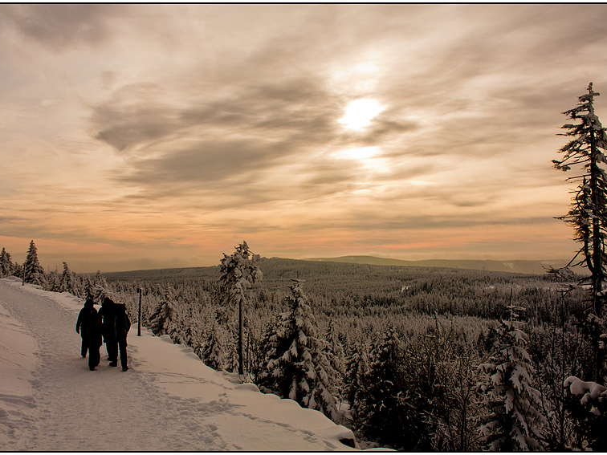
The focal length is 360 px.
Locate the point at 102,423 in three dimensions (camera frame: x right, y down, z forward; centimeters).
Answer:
(-425, 413, 735)

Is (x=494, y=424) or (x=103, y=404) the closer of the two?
(x=103, y=404)

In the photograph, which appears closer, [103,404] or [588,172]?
[103,404]

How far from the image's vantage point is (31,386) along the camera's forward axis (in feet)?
30.1

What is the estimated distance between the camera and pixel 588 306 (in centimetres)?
1380

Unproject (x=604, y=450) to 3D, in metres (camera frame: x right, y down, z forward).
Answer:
(6.95, 5.17, 8.53)

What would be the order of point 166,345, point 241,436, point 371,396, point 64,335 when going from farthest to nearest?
point 371,396 > point 166,345 > point 64,335 > point 241,436

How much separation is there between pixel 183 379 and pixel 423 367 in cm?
1711

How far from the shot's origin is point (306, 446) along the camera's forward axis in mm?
7271

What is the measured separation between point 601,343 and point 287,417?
31.7 ft

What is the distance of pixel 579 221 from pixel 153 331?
147 ft

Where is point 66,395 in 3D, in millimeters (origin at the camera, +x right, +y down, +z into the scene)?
(-6063, 4284, 8856)

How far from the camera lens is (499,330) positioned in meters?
16.6

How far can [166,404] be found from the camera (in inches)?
345

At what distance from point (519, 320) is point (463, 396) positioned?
574 centimetres

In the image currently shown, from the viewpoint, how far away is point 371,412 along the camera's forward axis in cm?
3226

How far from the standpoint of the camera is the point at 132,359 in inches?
523

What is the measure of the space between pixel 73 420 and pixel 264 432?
406cm

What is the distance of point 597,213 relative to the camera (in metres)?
12.9

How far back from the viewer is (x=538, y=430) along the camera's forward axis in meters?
16.3

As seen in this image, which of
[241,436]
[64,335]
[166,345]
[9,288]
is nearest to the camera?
[241,436]

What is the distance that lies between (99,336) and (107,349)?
2.40 feet
